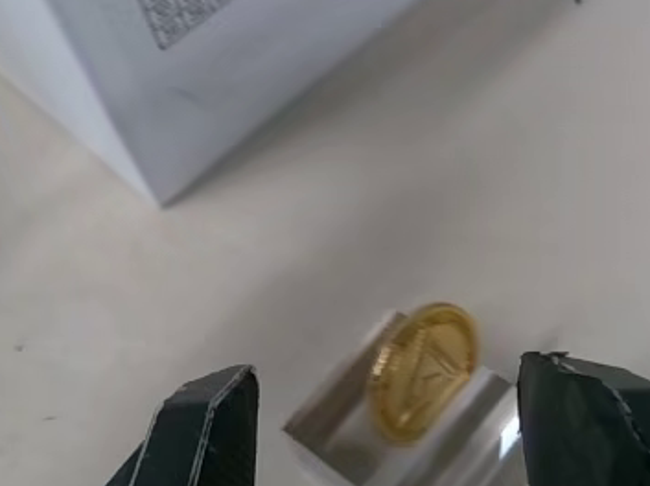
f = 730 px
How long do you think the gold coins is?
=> Around 2.5cm, longest side.
